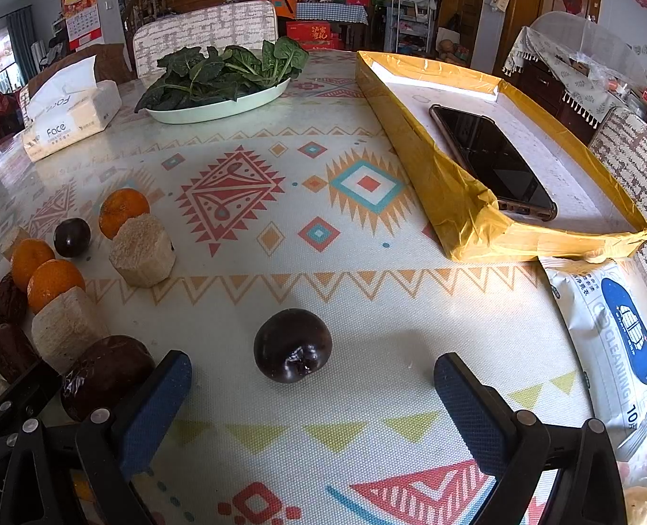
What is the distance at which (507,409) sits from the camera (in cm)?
6.7

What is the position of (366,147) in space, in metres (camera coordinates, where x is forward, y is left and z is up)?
(0.216, -0.034, 0.091)

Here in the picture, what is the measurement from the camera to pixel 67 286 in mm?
101

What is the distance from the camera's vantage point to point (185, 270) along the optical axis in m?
0.140

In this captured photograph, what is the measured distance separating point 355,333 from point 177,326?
81 millimetres

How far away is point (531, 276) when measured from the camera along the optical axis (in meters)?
0.144

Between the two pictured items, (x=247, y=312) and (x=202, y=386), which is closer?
(x=202, y=386)

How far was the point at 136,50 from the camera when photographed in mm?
516

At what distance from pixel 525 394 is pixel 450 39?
3.759m

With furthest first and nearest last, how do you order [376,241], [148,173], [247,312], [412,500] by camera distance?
[148,173]
[376,241]
[247,312]
[412,500]

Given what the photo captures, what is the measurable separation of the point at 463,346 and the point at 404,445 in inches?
2.05

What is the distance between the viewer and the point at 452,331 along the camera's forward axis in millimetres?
123

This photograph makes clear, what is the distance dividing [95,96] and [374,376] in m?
0.403

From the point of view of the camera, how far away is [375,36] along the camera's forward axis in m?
2.840

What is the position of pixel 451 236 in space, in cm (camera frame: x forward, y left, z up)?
(14.0, -6.6, 1.4)

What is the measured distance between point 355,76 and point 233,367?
0.362m

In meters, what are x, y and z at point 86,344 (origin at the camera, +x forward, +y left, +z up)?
(0.088, 0.099, -0.034)

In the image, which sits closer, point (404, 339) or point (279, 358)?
point (279, 358)

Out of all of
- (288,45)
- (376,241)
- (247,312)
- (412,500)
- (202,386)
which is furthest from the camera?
(288,45)

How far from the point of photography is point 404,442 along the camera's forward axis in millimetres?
94

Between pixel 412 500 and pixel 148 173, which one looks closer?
pixel 412 500

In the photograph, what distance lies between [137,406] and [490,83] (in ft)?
1.637

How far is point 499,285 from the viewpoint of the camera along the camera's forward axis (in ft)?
0.459
